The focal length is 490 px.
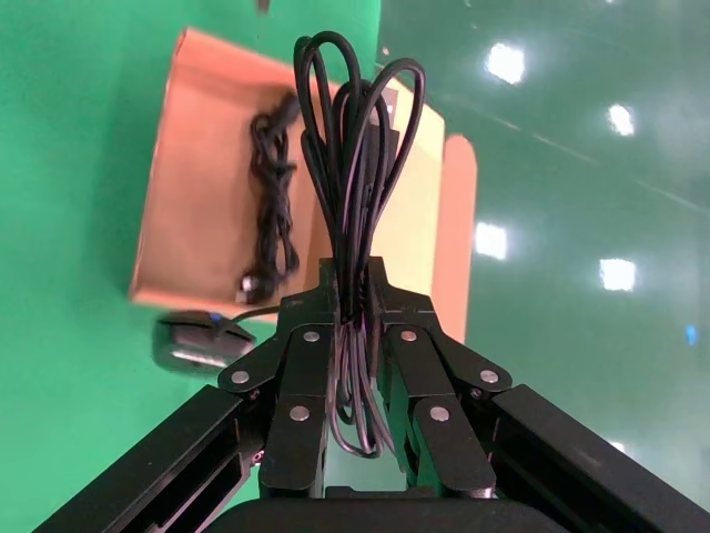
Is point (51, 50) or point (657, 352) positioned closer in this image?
point (51, 50)

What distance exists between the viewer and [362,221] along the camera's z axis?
5.68 inches

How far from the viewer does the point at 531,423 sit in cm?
9.0

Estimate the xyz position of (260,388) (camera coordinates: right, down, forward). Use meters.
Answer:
(-0.020, 0.025, 0.100)

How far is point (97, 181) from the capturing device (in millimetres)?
400

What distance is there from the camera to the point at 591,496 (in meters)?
0.080

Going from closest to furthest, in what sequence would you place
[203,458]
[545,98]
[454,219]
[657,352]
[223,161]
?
[203,458] → [223,161] → [454,219] → [545,98] → [657,352]

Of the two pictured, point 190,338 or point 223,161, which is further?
point 223,161

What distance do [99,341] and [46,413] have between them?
2.65 inches

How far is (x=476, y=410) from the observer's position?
0.101 metres

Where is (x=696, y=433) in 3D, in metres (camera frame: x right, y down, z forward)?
(0.577, 0.284, 0.850)

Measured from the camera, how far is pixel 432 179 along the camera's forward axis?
56.5 cm

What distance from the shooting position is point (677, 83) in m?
0.920

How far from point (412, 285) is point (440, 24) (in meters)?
0.345

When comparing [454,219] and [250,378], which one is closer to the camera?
[250,378]

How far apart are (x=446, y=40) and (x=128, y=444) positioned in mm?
589

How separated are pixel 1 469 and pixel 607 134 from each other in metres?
0.882

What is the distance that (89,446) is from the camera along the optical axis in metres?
0.381

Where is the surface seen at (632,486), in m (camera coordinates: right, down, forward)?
(0.043, 0.034, 0.077)

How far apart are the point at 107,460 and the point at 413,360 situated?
0.383 metres

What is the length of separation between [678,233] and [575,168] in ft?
0.930

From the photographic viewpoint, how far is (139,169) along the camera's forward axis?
418 millimetres

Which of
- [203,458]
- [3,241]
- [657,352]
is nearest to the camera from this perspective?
[203,458]
